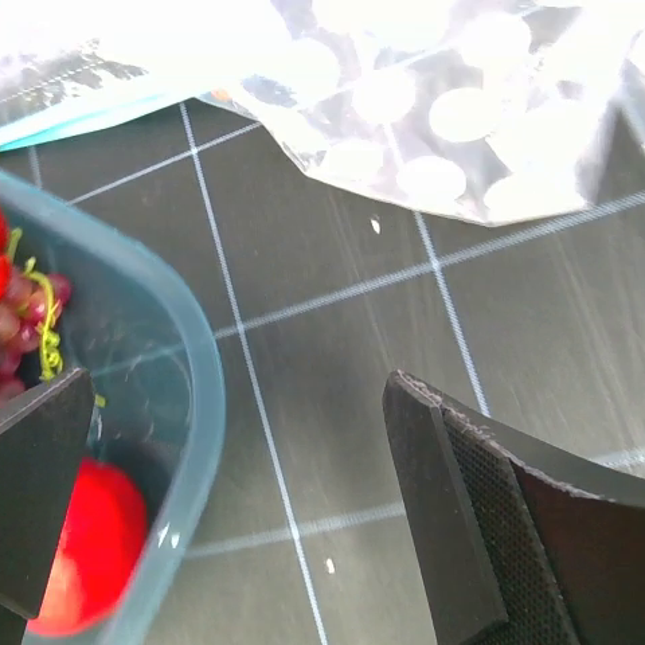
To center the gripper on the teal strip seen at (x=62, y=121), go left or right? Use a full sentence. To bring the tool in line with the teal strip seen at (x=62, y=121), nudge it left.
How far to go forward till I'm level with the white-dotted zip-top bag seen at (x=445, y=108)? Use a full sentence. The along-axis distance from the fingertips to the white-dotted zip-top bag seen at (x=445, y=108) works out to 6.8 inches.
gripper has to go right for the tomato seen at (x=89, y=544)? No.
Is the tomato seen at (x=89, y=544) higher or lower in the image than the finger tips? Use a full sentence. In the image, the tomato seen at (x=89, y=544) appears lower than the finger tips.
